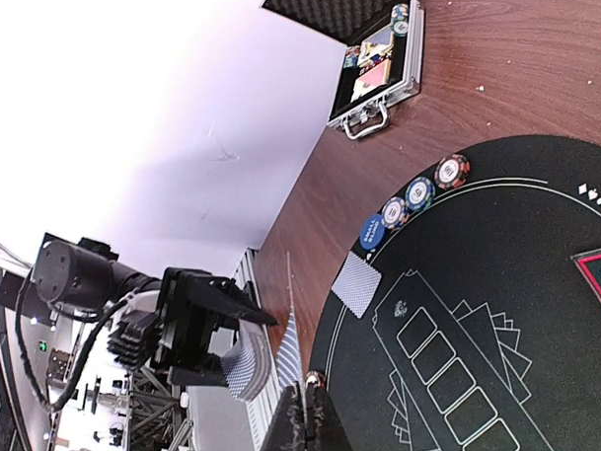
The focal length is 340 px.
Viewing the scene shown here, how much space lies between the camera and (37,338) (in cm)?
282.3

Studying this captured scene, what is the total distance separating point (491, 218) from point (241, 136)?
57.5cm

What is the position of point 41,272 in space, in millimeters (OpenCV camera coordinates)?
(-236, 44, 241)

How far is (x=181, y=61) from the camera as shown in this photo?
23.94 inches

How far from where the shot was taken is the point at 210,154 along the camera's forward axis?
2.385 feet

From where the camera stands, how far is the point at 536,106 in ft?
0.846

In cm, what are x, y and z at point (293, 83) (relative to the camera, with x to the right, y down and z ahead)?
(-1.5, -31.0, 68.9)

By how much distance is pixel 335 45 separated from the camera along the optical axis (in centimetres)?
66.6

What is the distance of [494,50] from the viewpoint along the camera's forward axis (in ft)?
1.048

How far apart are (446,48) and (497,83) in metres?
0.134

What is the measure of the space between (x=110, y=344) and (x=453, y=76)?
0.466 meters

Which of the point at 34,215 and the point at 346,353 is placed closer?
the point at 346,353

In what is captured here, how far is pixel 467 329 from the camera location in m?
0.265

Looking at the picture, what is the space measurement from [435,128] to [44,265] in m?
0.455

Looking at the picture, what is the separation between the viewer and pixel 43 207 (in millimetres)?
676

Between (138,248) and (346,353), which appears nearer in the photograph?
(346,353)

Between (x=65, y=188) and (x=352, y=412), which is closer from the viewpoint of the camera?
(x=352, y=412)

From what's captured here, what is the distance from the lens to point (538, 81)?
258 millimetres

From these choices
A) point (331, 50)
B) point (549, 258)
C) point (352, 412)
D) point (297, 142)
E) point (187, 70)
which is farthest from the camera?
point (297, 142)

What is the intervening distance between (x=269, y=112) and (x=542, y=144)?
1.886 feet

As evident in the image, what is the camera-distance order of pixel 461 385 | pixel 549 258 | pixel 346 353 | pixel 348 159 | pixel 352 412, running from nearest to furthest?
pixel 549 258 < pixel 461 385 < pixel 352 412 < pixel 346 353 < pixel 348 159

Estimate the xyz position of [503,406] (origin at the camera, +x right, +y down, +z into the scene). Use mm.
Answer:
(161, 144, 205)

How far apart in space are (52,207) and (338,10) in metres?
0.798
